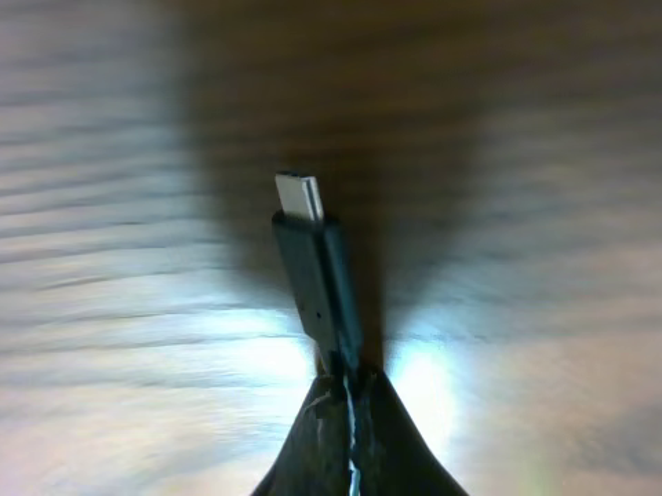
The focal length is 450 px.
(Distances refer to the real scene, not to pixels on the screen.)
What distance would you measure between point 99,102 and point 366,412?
0.064 meters

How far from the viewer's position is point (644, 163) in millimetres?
65

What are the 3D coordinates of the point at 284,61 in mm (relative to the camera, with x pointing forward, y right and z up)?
(58, -6, 24)

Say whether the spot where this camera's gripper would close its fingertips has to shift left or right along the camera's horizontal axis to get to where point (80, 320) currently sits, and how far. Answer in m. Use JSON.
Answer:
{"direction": "left", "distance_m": 0.050}

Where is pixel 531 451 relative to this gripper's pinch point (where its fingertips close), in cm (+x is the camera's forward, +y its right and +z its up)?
(1.5, 4.8, -1.6)

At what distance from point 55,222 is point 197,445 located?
0.067 metres

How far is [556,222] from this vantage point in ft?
0.233

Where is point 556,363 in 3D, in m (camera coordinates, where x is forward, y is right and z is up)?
(0.090, 0.046, -0.024)

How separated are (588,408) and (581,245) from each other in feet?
0.155

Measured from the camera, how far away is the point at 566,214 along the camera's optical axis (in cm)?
7.0

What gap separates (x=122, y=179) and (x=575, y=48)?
2.62 inches

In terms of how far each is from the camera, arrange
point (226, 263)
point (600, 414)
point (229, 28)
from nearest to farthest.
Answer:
point (229, 28) → point (226, 263) → point (600, 414)

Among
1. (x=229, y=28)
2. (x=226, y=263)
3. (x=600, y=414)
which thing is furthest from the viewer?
(x=600, y=414)

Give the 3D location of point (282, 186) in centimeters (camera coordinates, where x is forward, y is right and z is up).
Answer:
(6.8, -0.7, 0.9)

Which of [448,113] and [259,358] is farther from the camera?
[259,358]

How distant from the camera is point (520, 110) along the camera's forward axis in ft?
0.200

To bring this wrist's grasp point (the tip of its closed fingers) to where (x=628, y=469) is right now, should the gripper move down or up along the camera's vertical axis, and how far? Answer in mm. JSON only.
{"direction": "down", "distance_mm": 23}

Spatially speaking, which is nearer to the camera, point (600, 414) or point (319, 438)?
point (319, 438)

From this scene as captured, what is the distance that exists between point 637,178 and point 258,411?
8.7cm

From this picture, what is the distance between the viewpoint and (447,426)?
10.4 cm

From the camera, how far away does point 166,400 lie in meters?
0.102

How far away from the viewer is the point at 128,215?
73mm

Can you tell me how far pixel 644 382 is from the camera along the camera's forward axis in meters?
0.093

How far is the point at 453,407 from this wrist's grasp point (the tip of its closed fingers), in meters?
0.027

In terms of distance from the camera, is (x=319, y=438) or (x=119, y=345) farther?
(x=119, y=345)

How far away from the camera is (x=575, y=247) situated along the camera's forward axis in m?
0.074
